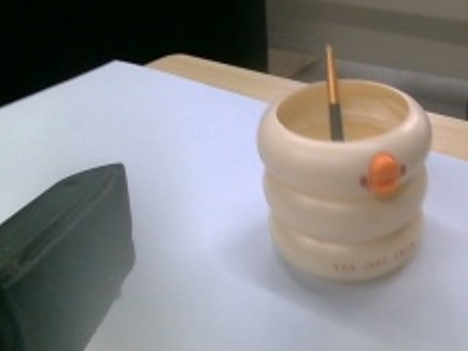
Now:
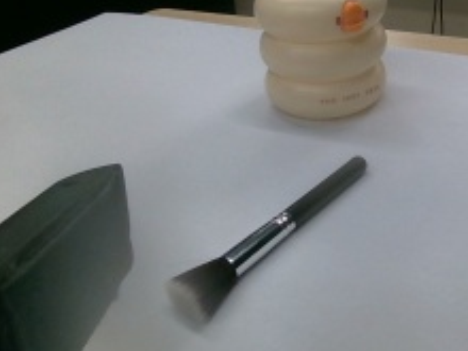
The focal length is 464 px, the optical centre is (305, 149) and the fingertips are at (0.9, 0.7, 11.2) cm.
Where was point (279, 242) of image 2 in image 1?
out of view
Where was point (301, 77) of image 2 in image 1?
[311, 232]
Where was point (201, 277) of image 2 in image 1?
out of view
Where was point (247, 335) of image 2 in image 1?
out of view
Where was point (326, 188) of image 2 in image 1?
out of view
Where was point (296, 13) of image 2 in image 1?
[309, 162]
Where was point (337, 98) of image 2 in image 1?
[356, 265]
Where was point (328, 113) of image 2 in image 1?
[345, 277]
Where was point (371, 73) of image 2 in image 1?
[405, 229]
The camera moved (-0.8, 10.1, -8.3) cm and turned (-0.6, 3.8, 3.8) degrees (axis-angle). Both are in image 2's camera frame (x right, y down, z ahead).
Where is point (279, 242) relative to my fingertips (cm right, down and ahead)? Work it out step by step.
Same point in image 1: out of view, so can't triangulate
Depth ≈ 25.6 cm
Right of the camera = (x - centre x) × depth / focal length = (279 - 305) × 25.6 / 464 = -1.4 cm
Down from the camera = (y - centre y) × depth / focal length = (242 - 149) × 25.6 / 464 = 5.1 cm
Offset = (right, down, depth) - fingertips = (-1.4, 5.1, 25.6) - (0.9, 0.7, 11.2) = (-2.3, 4.4, 14.4) cm
Between the fingers? no
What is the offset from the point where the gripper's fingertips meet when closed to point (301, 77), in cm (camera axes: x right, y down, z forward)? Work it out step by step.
Same point in image 1: (311, 232)
Lens distortion: small
Without the rotation = (311, 232) rotated by (0.6, -3.8, -3.8) degrees = (286, 228)
Shift in y = 228 - 77 = 151 px
Pixels from centre = 228 - 149 = 79 px
Depth = (focal length × move down - pixels from centre × move ahead) / shift = (464 × 10.1 - 79 × (-8.3)) / 151 = (4686.4 - (-655.7)) / 151 = 5342.1 / 151 = 35.4 cm
Right of the camera = (x - centre x) × depth / focal length = (301 - 305) × 35.4 / 464 = -0.3 cm
Down from the camera = (y - centre y) × depth / focal length = (77 - 149) × 35.4 / 464 = -5.5 cm
Offset = (right, down, depth) - fingertips = (-0.3, -5.5, 35.4) - (0.9, 0.7, 11.2) = (-1.2, -6.2, 24.2) cm
Between the fingers? no
